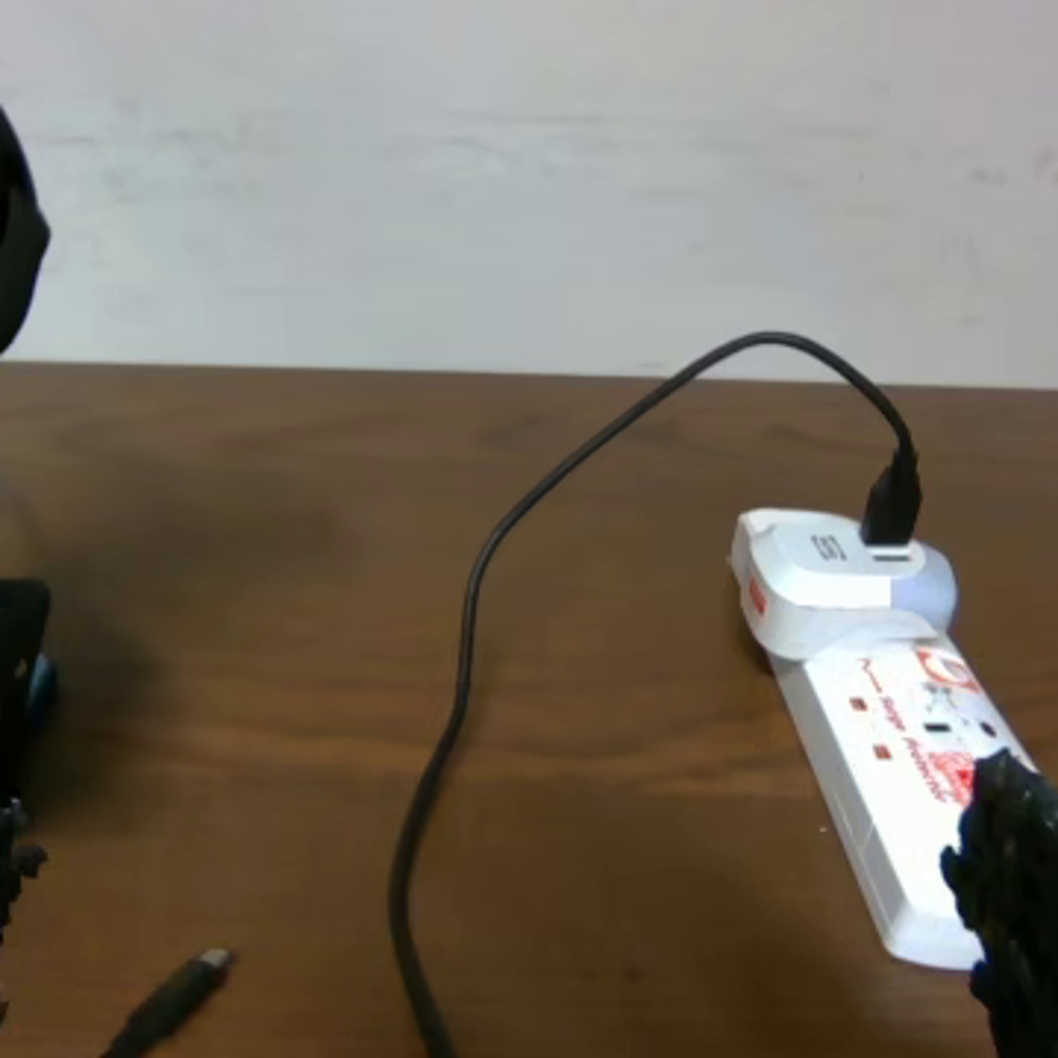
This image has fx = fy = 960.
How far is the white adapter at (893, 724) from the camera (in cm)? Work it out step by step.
Real size ≈ 6.3 cm
Opposite edges: (809, 760), (979, 688)
Size in the image = √((979 - 809)² + (760 - 688)²) = 185 px
Distance = focal length × real size / size in the image = 960 × 6.3 / 185 = 32.7 cm
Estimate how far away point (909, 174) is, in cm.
53.7
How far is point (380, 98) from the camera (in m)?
0.526
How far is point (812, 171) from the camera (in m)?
0.538
